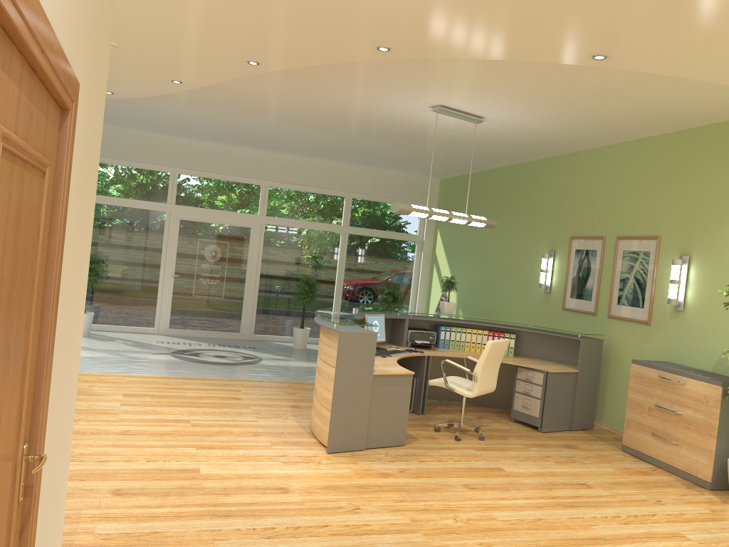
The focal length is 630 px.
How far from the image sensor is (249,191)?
11726mm

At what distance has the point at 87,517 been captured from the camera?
149 inches

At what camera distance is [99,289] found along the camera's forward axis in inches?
433

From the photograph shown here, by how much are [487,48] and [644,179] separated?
3677 millimetres

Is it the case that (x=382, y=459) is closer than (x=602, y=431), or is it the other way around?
(x=382, y=459)

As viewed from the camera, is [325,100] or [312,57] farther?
[325,100]

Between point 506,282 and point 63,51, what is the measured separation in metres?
9.08

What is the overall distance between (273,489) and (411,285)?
337 inches

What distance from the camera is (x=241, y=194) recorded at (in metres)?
11.7

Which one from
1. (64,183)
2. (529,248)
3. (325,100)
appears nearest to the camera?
(64,183)

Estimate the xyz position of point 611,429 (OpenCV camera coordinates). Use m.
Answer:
(2.93, 1.85, 7.49)

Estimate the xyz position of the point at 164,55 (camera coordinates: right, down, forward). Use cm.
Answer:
(-180, -196, 568)

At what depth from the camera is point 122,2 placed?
14.8 feet

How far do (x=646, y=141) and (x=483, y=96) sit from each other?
2324 mm

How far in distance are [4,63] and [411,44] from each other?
401 cm

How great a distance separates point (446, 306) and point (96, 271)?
19.4 ft

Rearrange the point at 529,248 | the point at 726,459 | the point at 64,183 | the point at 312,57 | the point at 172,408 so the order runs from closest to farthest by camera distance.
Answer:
the point at 64,183
the point at 312,57
the point at 726,459
the point at 172,408
the point at 529,248

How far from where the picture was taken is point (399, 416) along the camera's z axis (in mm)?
5916

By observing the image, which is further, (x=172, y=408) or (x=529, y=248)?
(x=529, y=248)

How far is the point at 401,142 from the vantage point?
930 centimetres

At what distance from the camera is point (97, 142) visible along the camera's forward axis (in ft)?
8.55

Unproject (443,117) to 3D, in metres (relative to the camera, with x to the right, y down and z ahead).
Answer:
(0.95, -1.86, 7.53)

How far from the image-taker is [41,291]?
5.53 feet
